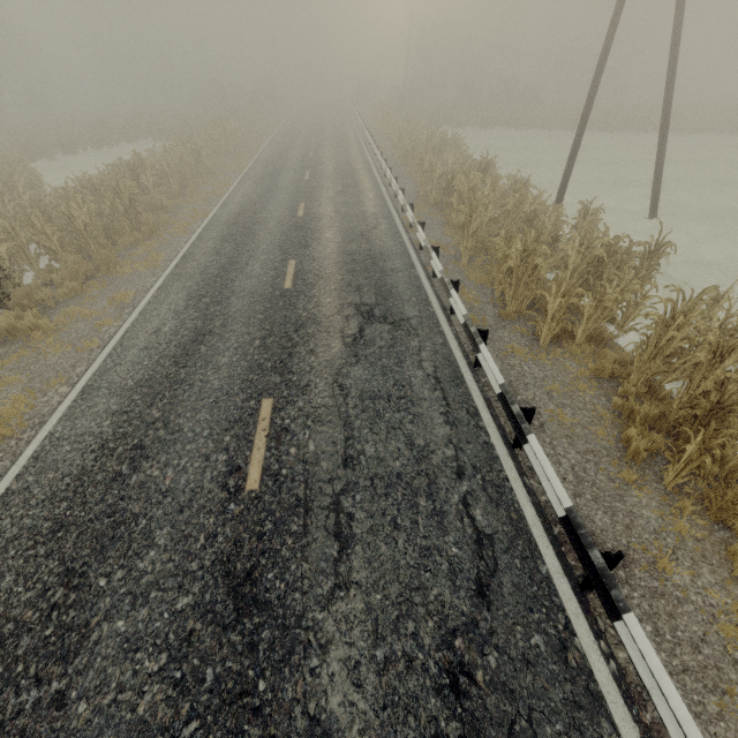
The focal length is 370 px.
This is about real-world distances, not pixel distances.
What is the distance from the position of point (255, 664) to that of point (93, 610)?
75.1 inches

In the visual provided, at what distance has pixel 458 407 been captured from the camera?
20.5 ft

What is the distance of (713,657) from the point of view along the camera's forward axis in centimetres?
374

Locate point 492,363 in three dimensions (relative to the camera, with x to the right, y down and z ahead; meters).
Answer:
(1.97, -0.08, 5.88)

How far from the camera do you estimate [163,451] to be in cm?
555

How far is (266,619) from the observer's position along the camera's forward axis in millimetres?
3824

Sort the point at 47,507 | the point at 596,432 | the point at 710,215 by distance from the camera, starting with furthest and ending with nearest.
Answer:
the point at 710,215, the point at 596,432, the point at 47,507

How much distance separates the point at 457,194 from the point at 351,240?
13.7 ft

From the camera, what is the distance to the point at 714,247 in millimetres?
13266

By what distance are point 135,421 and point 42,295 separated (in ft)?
23.5

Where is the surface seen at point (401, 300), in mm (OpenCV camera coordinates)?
(806, -1682, 9047)

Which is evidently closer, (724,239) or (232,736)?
(232,736)

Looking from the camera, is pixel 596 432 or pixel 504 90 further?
pixel 504 90

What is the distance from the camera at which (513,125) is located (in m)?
33.9

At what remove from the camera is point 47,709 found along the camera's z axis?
10.9ft

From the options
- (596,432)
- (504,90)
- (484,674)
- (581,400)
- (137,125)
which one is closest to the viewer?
(484,674)

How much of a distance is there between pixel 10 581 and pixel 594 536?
6997mm

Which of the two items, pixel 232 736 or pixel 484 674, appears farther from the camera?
pixel 484 674

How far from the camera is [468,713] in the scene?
3.28m

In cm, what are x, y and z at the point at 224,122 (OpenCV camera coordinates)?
(-1004, -1709, 2561)
